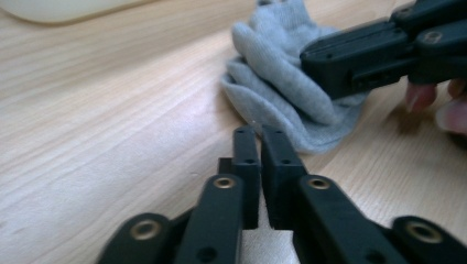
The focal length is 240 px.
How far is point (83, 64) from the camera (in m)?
0.118
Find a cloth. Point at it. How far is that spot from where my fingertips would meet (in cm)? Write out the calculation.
Where the fingertips would meet: at (254, 148), depth ≈ 11.4 cm
Cloth: at (278, 98), depth ≈ 10.5 cm
Forward = object depth - fingertip depth = 10.5 - 11.4 = -0.9 cm
Right of the fingertips ≈ 1.0 cm
Down from the fingertips ≈ -2.2 cm
Total distance = √(forward² + right² + down²) = √((-0.9)² + 1.0² + (-2.2)²) = 2.6 cm
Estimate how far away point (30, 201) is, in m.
0.085
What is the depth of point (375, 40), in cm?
9.4
